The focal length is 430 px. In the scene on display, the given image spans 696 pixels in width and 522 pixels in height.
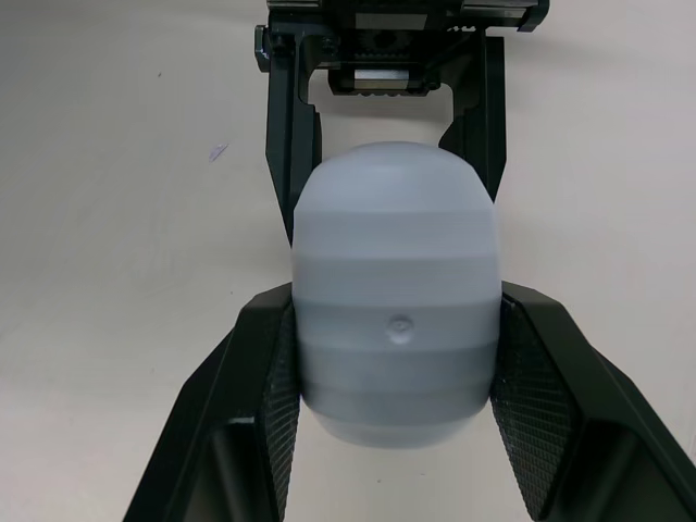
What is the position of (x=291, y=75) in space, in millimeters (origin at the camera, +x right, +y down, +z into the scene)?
(-18, -58, 131)

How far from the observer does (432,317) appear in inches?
2.94

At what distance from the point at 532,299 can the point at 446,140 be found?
3.31 inches

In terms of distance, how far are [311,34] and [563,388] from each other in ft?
0.376

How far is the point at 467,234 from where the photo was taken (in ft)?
0.253

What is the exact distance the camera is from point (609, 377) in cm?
6.2

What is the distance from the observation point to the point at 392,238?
0.074 meters

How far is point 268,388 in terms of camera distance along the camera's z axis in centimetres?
6.2

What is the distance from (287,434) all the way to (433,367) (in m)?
0.028

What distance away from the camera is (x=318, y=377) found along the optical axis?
7.9 centimetres

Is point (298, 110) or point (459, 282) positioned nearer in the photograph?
point (459, 282)

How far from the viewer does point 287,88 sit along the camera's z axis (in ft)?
0.429

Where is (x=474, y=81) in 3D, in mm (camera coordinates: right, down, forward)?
(38, -56, 132)

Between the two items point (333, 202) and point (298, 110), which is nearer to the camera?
point (333, 202)

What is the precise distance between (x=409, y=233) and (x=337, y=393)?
0.104 feet

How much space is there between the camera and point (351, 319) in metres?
0.076

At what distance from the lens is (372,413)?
7.7 cm

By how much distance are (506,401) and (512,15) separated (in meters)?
0.109

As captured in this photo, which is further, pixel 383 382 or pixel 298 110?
pixel 298 110

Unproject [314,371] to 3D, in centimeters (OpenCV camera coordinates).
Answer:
(-0.7, 2.0, 7.9)

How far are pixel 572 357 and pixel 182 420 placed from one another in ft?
0.191
